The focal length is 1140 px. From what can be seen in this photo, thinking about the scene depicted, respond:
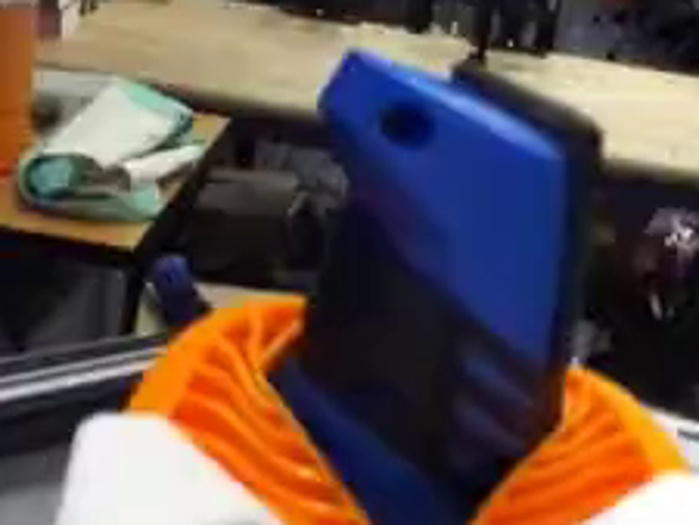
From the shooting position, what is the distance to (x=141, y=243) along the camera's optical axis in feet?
4.86

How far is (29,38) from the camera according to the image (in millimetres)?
1591

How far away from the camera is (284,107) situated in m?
2.10

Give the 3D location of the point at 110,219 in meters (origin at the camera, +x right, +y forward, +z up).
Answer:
(-0.315, 1.508, 0.058)

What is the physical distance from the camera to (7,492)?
0.27 m

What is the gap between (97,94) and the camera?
1.76 m

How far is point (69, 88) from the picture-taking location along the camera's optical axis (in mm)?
1777

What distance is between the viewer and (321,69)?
2.39 m

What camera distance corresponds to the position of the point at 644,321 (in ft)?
8.18

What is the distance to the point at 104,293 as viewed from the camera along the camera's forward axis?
1936 millimetres
